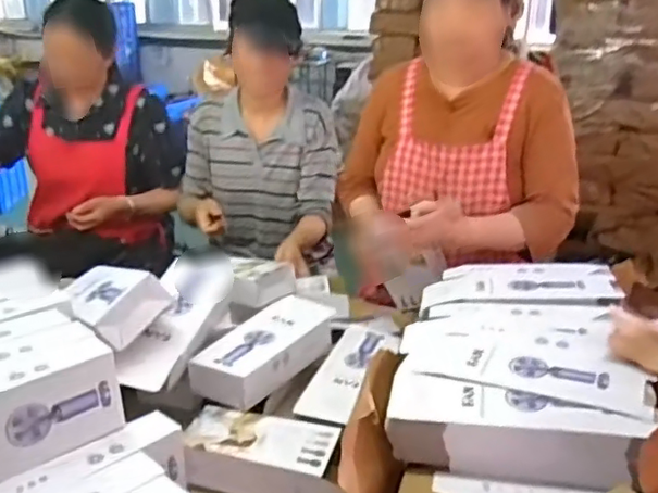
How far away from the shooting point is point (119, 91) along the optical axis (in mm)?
1588

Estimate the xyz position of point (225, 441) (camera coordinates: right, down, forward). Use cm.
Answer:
(-12.5, 23.7, 80.7)

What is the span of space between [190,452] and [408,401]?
26.5cm

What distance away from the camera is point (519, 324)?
87.3cm

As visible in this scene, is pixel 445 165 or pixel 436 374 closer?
pixel 436 374

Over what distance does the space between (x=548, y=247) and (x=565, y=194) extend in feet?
0.314

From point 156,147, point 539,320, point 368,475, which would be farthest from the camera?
point 156,147

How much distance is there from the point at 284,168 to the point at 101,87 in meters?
0.491

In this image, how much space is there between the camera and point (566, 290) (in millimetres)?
962

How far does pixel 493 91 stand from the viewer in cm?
117.4

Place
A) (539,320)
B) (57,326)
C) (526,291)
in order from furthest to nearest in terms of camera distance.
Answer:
1. (526,291)
2. (539,320)
3. (57,326)

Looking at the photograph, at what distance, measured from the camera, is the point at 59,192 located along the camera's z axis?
1628mm

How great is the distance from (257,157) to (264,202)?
102 mm

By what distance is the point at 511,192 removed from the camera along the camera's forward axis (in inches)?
46.08

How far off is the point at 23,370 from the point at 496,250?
2.531 feet

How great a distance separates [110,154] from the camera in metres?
1.607

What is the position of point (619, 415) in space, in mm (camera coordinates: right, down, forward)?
(307, 179, 702)

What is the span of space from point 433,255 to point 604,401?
47.6cm

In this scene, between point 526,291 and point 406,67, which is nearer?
point 526,291

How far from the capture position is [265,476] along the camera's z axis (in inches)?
30.92

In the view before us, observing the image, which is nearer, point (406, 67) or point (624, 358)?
point (624, 358)

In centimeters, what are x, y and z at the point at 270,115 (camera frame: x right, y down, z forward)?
(-12.8, -28.6, 145.3)

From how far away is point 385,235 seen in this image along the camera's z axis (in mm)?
1193
